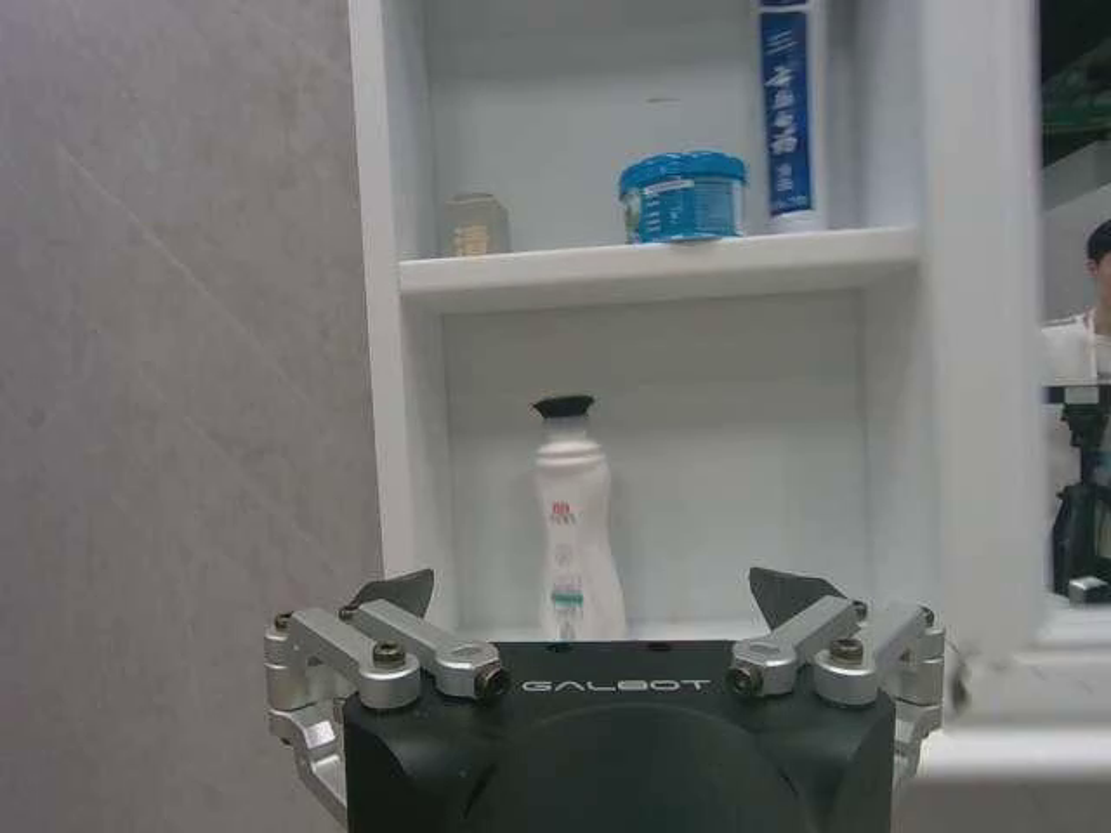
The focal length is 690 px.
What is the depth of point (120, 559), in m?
0.49
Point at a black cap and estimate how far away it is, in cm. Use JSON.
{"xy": [565, 406], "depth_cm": 37.5}
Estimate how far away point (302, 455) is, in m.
0.47
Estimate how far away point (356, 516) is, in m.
0.47
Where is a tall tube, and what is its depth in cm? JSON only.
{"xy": [785, 104], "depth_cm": 39.3}
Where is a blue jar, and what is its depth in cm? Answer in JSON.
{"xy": [686, 195], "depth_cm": 34.0}
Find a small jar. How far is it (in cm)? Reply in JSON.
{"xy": [473, 224], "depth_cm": 38.3}
